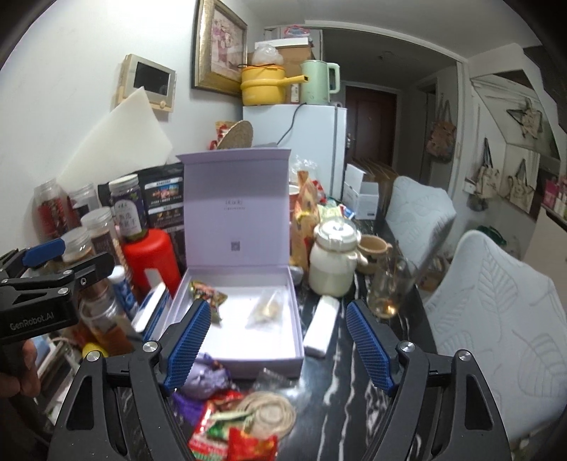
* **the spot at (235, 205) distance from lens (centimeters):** 43
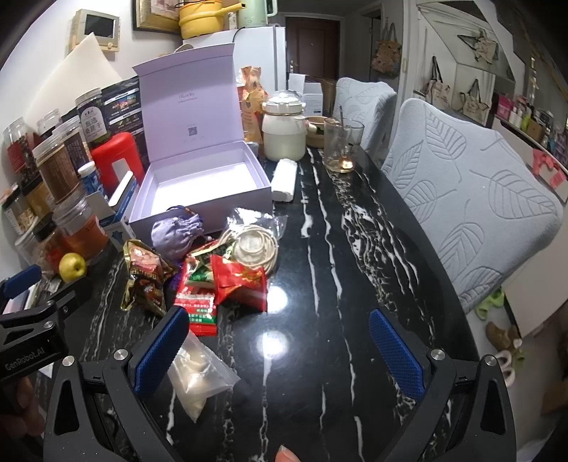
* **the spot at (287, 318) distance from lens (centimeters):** 23
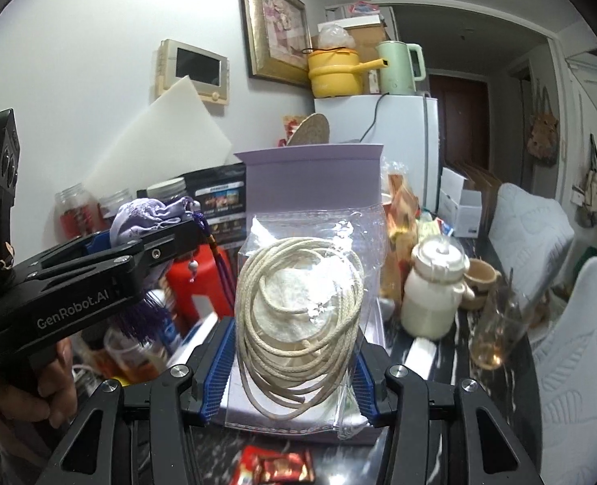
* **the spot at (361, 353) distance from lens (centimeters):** 9
